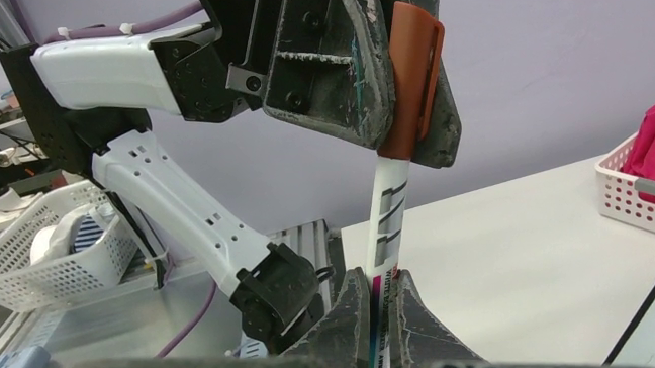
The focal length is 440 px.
Which way is the marker at [416, 29] from the fingertips, left or right, and how far?
1.0 centimetres right
How far away from the viewer does the marker at [416, 29] sit?
a) 58.0 centimetres b) 12.0 centimetres c) 26.4 centimetres d) 5.5 centimetres
b) 12.0 centimetres
